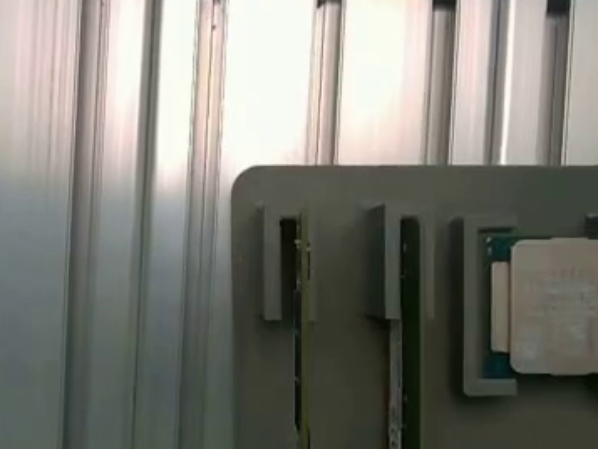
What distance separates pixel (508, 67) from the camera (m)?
Its depth is about 0.238 meters.
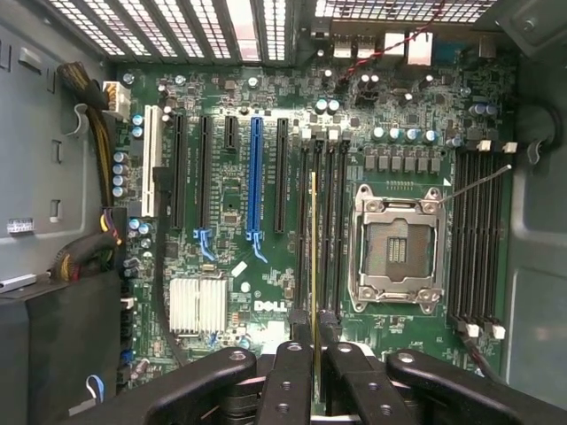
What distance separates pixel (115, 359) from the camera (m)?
Its depth is about 0.257 meters.
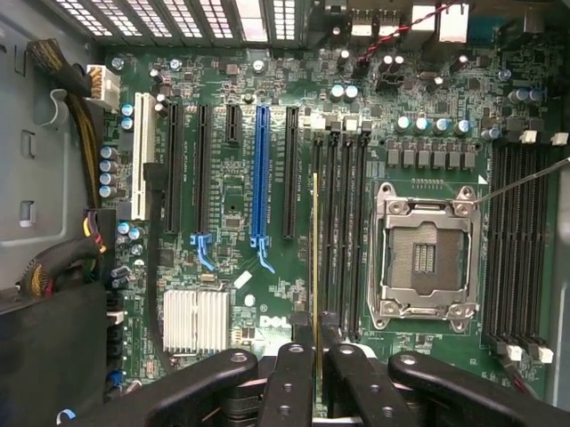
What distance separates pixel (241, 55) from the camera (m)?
Its depth is about 0.248 meters.
